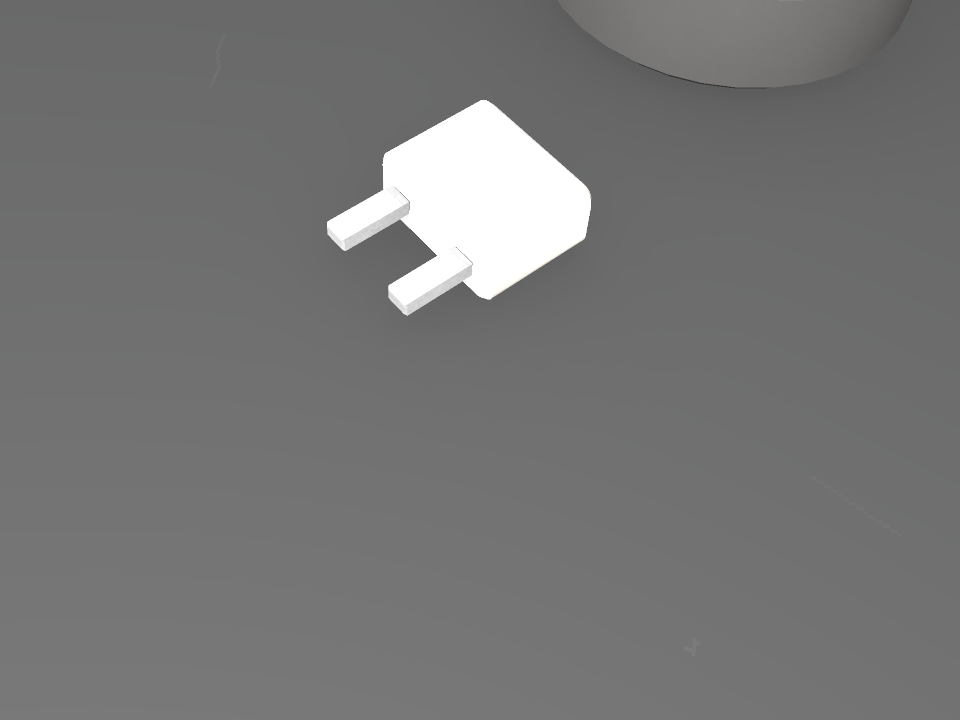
I want to know how far the plug seen at [472, 206] is from the surface at [660, 11]. Answer in a sentence. distance from the plug seen at [472, 206] to the surface at [660, 11] is roughly 8cm
Find the distance between the surface at [391, 300] and the camera. Answer in a sentence. The range from the camera to the surface at [391, 300] is 26cm.
How far off is the surface at [807, 328] from whoever took this picture? Answer in a sentence. The camera is separated from the surface at [807, 328] by 27cm.
Looking at this photo, what's the depth of the surface at [660, 11]? Answer in a sentence. The surface at [660, 11] appears at a camera distance of 29cm.
More than 60cm between the camera and the surface at [155, 287]? True or false? false
Depth of the plug seen at [472, 206] from the viewer? Answer in a sentence. The camera is separated from the plug seen at [472, 206] by 26cm.
What is the Euclidean distance between the surface at [807, 328] and the surface at [511, 100]? Answer in a sentence. Measured in 3D, the distance from the surface at [807, 328] to the surface at [511, 100] is 9cm.
Not the pixel distance, the real one: how far is the surface at [484, 546] from the surface at [155, 287]? Tell me briefly. Straight-line distance, the surface at [484, 546] to the surface at [155, 287]: 9cm.
